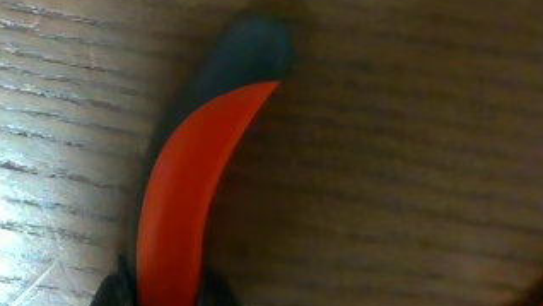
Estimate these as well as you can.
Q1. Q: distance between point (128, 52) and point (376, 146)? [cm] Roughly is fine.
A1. Close to 4 centimeters.

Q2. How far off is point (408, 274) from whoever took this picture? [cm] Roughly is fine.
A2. The depth is 10 centimeters.

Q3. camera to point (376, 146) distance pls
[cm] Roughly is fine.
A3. Point (376, 146) sits about 10 centimeters away.

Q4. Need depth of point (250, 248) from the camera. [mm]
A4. I'd estimate 98 millimeters.

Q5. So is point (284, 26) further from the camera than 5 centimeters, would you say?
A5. yep

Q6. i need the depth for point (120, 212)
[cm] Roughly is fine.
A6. Around 9 centimeters.

